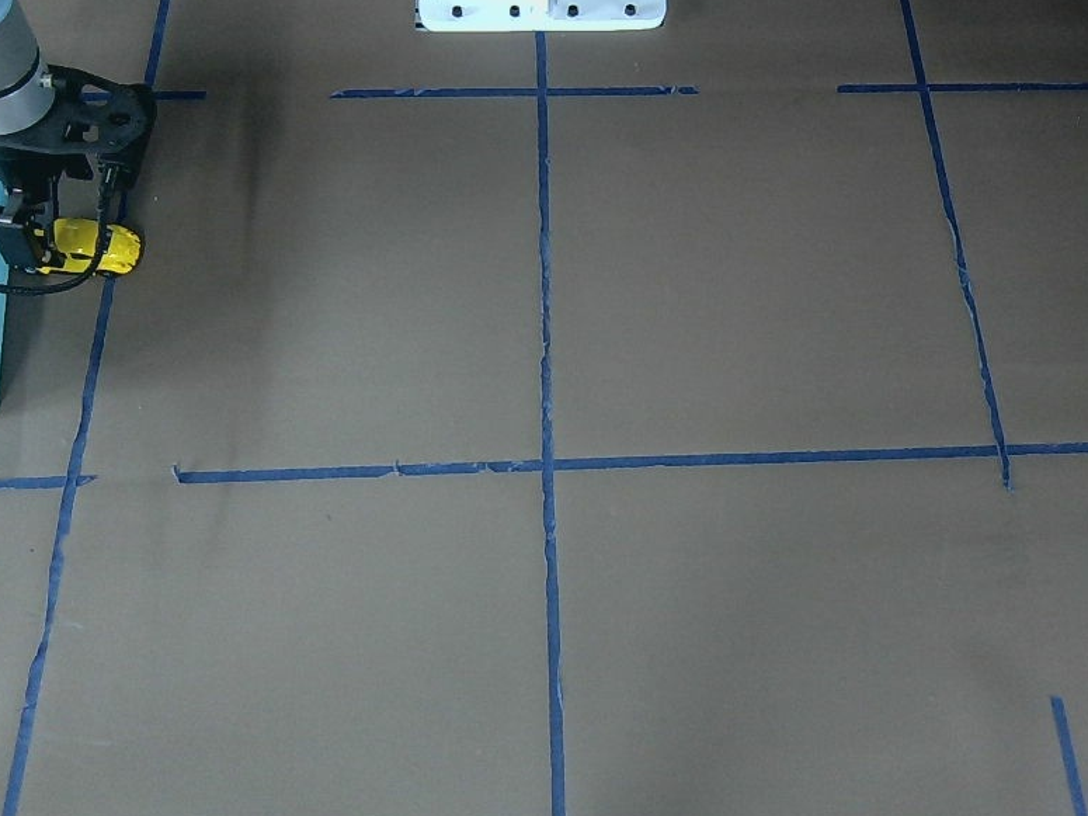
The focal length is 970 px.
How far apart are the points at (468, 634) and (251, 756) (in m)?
0.180
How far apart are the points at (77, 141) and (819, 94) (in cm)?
68.6
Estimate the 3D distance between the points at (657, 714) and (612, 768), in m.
0.052
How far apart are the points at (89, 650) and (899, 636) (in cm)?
64.1
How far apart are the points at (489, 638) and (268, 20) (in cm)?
67.7
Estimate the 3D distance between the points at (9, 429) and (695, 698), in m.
0.618
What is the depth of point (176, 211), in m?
0.921
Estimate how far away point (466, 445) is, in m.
0.839
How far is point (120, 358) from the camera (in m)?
0.852
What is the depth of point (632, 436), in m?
0.849
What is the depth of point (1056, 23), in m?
1.065
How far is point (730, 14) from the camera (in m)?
1.051
